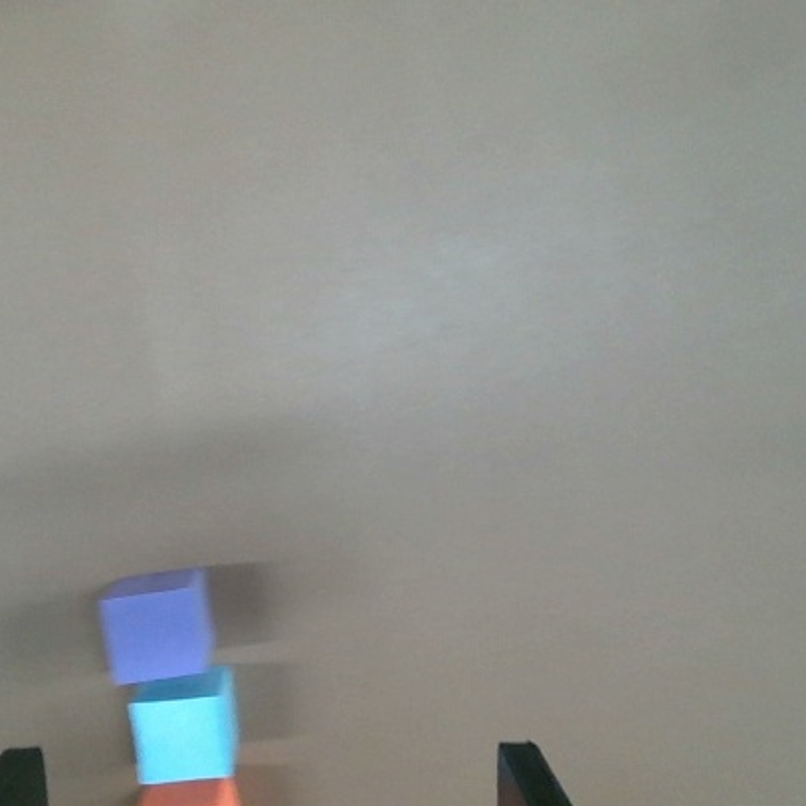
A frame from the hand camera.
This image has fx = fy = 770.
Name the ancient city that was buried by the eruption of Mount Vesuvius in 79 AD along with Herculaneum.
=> The city was Pompeii.
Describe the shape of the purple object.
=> The purple object is shaped like a cube.
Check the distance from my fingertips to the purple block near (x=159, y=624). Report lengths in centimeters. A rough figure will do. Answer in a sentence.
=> The gap is 36 cm.
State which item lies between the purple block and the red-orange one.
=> The light blue block is between them.
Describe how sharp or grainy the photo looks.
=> Slightly blurry and grainy
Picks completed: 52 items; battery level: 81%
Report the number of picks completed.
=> 52 items
